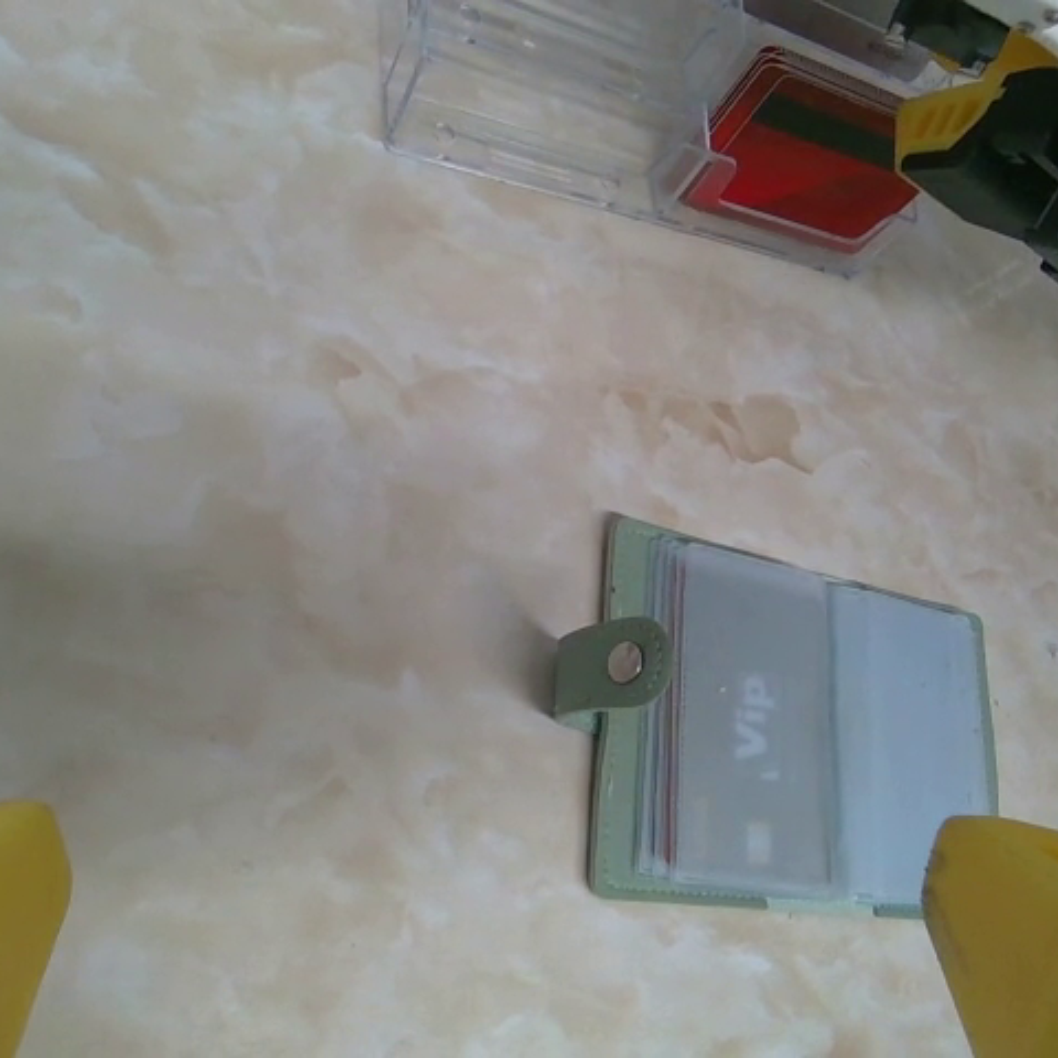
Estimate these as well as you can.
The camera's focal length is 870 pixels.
Judging from the image, the silver credit card marked VIP is about 9.5 centimeters long.
From where the picture was taken, the box is about 29.2 centimeters away.
Taking depth into account, the box seen at (549, 100) and the silver credit card marked VIP seen at (752, 739) are 21.8 centimeters apart.
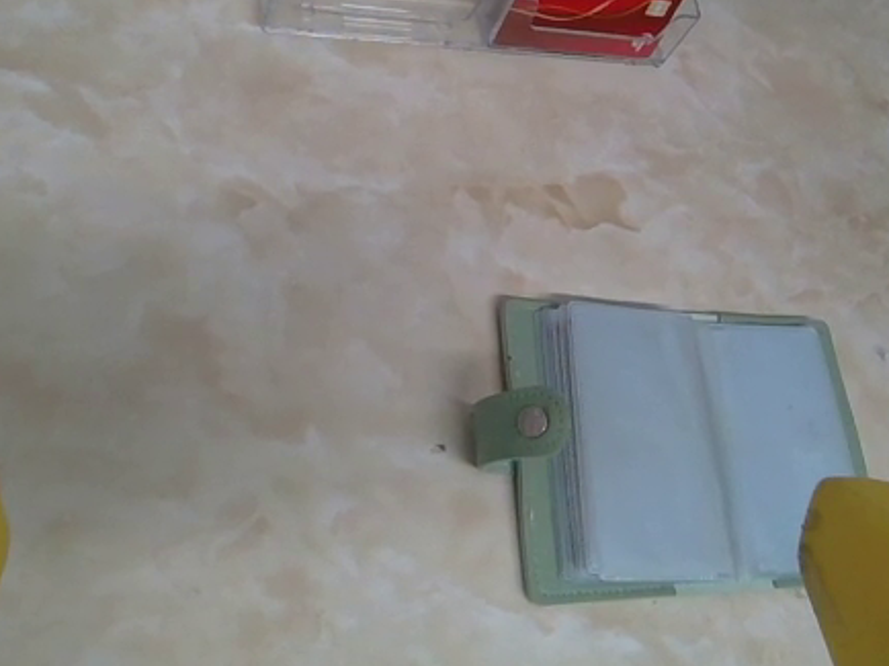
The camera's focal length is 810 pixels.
From where the picture was taken, the card holder is about 29.5 centimeters away.
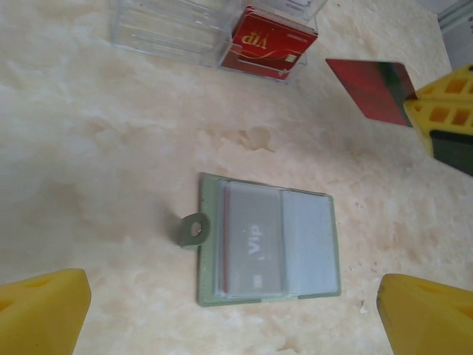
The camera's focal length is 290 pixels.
From where the picture was taken, the red card seen at (366, 87) is about 20.1 centimeters away.
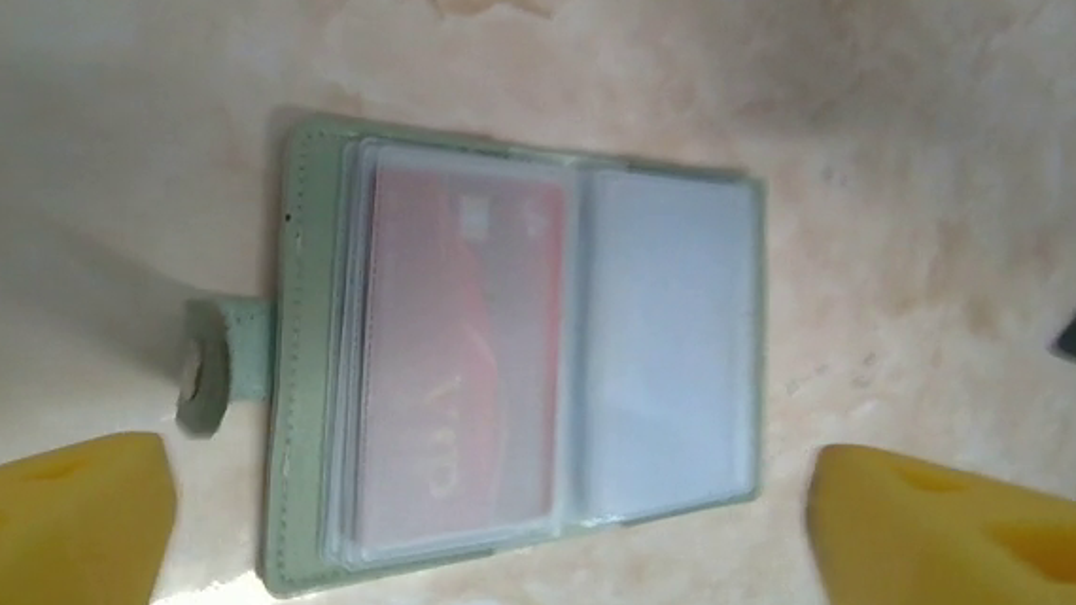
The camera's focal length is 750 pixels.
From where the picture was taken, the open holder is about 21.6 centimeters away.
